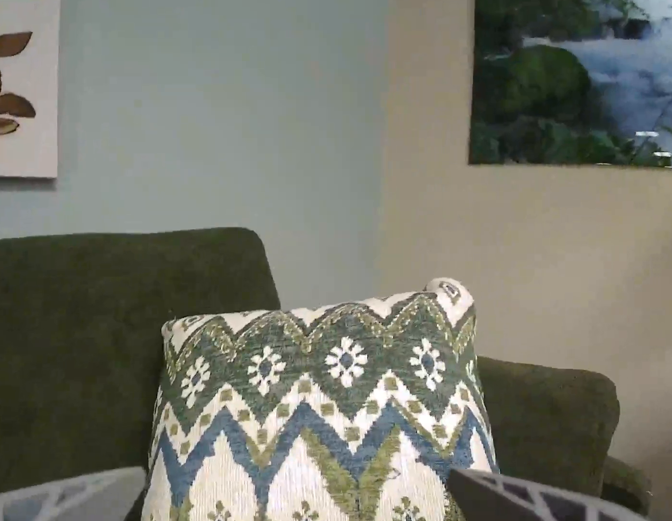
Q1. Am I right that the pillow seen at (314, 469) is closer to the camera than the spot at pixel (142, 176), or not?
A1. Yes.

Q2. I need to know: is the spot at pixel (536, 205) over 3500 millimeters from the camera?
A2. No.

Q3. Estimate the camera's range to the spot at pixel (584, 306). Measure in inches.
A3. 56.3 inches.

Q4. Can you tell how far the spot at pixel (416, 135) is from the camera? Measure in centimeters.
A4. 174.6 centimeters.

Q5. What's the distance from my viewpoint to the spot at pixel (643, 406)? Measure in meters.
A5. 1.324 meters.

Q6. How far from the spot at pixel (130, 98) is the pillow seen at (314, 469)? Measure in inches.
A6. 36.9 inches.

